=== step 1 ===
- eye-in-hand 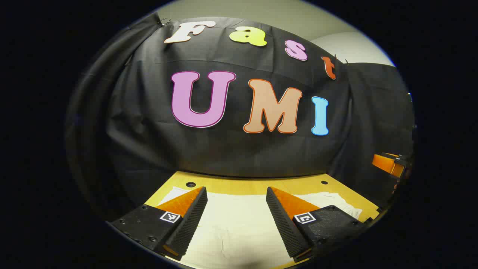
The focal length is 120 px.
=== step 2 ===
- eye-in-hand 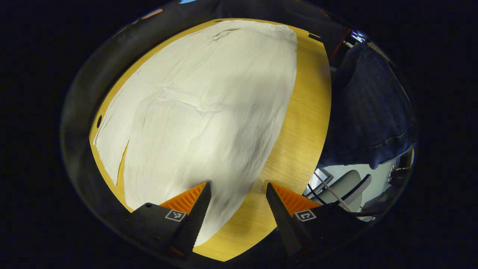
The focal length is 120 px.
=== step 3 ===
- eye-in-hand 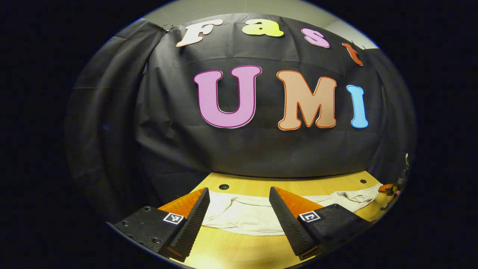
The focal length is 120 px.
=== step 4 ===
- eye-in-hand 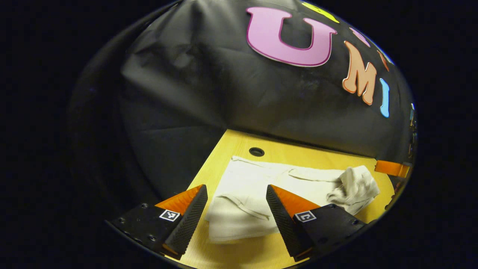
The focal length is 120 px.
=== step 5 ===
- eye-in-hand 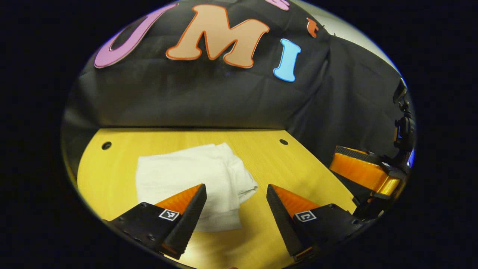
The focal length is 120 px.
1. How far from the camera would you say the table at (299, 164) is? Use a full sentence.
In camera coordinates, the table at (299, 164) has a depth of 14.1 inches.
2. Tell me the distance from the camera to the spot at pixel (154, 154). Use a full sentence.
In this image, the depth of the spot at pixel (154, 154) is roughly 10.1 inches.
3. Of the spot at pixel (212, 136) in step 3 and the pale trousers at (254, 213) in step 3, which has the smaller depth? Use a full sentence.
From the camera's viewpoint, the closer of the spot at pixel (212, 136) in step 3 and the pale trousers at (254, 213) in step 3 is the pale trousers at (254, 213) in step 3.
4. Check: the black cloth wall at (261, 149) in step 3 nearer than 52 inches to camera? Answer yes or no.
Yes.
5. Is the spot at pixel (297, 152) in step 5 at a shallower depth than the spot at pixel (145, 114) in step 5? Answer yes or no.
No.
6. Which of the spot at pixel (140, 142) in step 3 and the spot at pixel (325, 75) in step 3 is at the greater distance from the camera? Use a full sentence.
Measured from the camera, the farther of the spot at pixel (140, 142) in step 3 and the spot at pixel (325, 75) in step 3 is the spot at pixel (140, 142) in step 3.
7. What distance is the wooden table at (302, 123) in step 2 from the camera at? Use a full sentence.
By my estimate, the wooden table at (302, 123) in step 2 is 6.2 inches from the camera.
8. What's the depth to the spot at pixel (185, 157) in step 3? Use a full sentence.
The spot at pixel (185, 157) in step 3 appears at a camera distance of 24.6 inches.
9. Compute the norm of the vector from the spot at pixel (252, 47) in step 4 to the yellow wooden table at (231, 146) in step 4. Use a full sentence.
Measured in 3D, the distance from the spot at pixel (252, 47) in step 4 to the yellow wooden table at (231, 146) in step 4 is 14.7 inches.
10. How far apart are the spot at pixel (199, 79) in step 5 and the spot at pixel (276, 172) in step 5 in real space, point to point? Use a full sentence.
Measured point to point, the spot at pixel (199, 79) in step 5 and the spot at pixel (276, 172) in step 5 are 14.6 inches apart.
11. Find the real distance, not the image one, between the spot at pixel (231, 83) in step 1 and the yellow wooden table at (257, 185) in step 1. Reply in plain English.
Straight-line distance, the spot at pixel (231, 83) in step 1 to the yellow wooden table at (257, 185) in step 1: 25.1 inches.
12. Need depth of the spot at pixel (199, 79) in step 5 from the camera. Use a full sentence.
The range from the camera to the spot at pixel (199, 79) in step 5 is 11.5 inches.
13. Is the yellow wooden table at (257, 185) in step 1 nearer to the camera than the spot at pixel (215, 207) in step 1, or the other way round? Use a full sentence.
Between the spot at pixel (215, 207) in step 1 and the yellow wooden table at (257, 185) in step 1, the one closer to the camera is the spot at pixel (215, 207) in step 1.
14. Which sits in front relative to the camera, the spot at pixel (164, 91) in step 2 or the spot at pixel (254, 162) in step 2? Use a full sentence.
The spot at pixel (164, 91) in step 2 and the spot at pixel (254, 162) in step 2 differ in depth, and the closer of them is the spot at pixel (254, 162) in step 2.
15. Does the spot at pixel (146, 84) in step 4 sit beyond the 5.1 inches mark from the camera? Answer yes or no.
Yes.
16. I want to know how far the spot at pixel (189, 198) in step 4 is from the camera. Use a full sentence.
From the lens, the spot at pixel (189, 198) in step 4 is about 4.2 inches away.
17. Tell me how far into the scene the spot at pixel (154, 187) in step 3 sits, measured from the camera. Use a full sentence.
The distance between the lens and the spot at pixel (154, 187) in step 3 is 23.5 inches.
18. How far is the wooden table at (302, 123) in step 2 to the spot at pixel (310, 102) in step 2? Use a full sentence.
As the crow flies, the wooden table at (302, 123) in step 2 to the spot at pixel (310, 102) in step 2 is 1.8 inches.
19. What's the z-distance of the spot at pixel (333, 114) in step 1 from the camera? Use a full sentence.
The spot at pixel (333, 114) in step 1 has a depth from the camera of 24.2 inches.
